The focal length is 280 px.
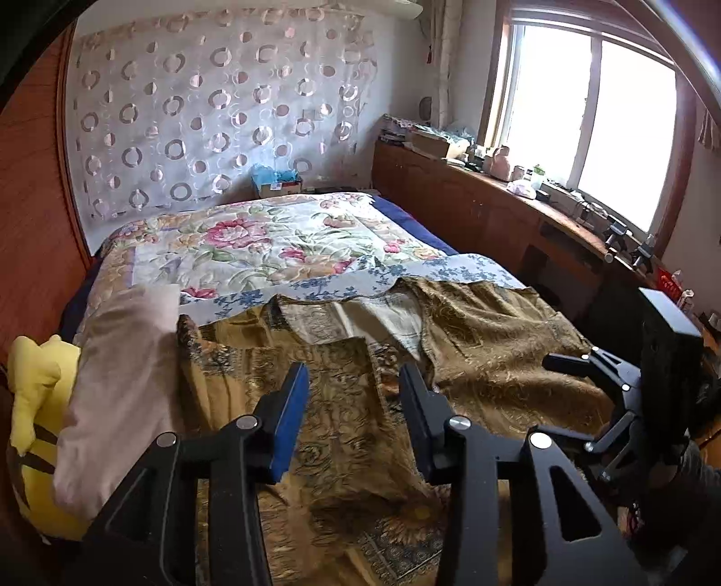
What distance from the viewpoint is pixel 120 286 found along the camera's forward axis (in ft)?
2.074

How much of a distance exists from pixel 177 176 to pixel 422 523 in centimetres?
207.0

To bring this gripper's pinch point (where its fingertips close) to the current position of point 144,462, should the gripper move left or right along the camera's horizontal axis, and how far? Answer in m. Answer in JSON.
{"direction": "left", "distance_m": 0.058}

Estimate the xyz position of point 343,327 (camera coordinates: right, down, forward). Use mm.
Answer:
(-11, 27, 316)

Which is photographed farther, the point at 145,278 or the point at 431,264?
the point at 145,278

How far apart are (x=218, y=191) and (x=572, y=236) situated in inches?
85.31

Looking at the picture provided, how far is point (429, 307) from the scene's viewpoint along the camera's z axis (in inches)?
14.04

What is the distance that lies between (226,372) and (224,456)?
0.199 m

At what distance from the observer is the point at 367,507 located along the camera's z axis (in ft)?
0.545

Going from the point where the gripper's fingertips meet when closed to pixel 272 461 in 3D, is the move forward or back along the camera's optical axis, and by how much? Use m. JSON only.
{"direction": "back", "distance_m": 0.065}

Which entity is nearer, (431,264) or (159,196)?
(431,264)

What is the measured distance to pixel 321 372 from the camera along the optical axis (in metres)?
0.261

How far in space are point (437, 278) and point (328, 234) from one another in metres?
0.741

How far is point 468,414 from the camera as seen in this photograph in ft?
0.792

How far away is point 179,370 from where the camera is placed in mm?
213

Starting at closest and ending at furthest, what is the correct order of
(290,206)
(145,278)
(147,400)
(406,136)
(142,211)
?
1. (147,400)
2. (145,278)
3. (290,206)
4. (142,211)
5. (406,136)

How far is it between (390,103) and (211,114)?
1.405 meters

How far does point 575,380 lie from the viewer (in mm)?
256

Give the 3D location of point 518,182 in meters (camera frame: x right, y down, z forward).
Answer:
(0.916, -0.669, 1.234)

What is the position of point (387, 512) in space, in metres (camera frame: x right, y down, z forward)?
(0.026, 0.157, 0.166)

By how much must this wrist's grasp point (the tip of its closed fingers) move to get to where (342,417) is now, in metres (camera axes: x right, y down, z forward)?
(-0.009, 0.063, 0.095)

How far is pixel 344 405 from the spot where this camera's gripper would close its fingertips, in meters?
0.118

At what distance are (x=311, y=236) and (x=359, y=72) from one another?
157.6cm

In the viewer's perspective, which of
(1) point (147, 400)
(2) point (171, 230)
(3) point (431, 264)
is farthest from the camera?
(2) point (171, 230)

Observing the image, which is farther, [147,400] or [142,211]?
[142,211]

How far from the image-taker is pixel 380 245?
3.455 feet

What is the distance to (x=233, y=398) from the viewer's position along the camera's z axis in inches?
8.60
